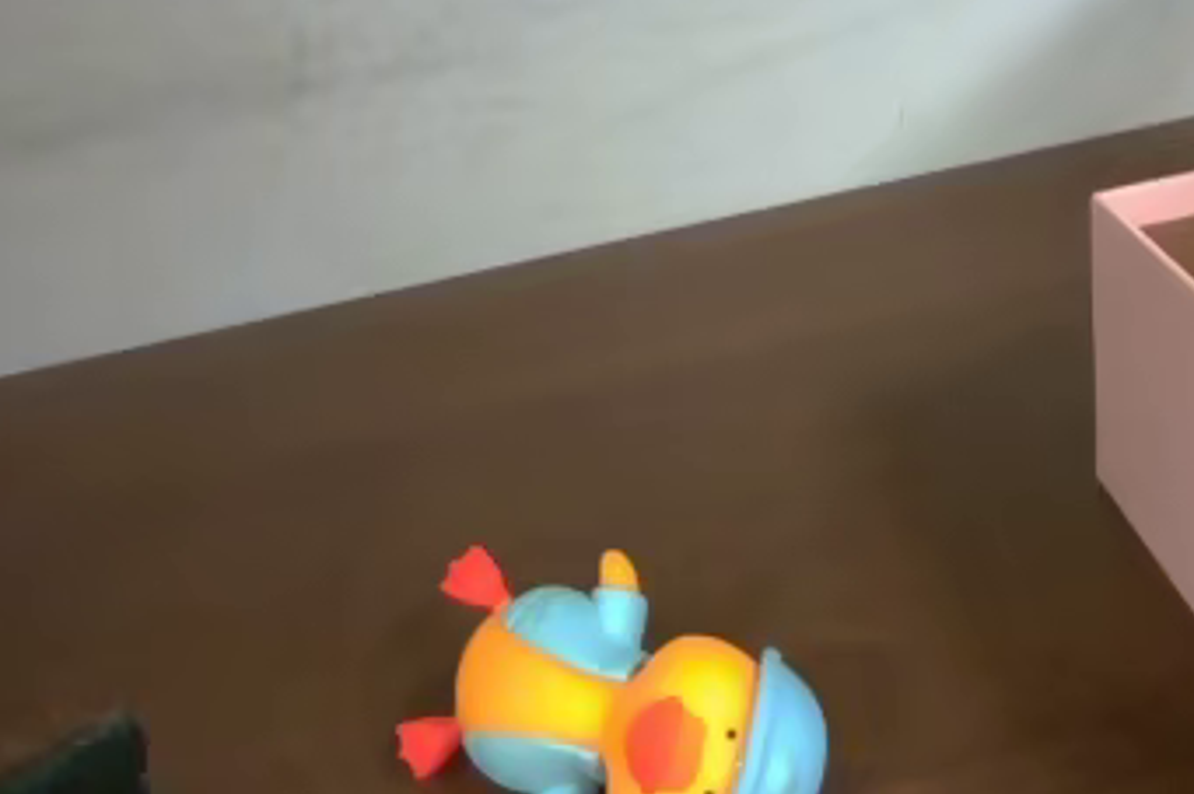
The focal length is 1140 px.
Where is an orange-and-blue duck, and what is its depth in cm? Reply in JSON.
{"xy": [677, 732], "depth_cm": 26.8}
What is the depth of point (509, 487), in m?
0.441
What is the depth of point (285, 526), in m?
0.447
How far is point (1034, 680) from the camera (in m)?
0.309
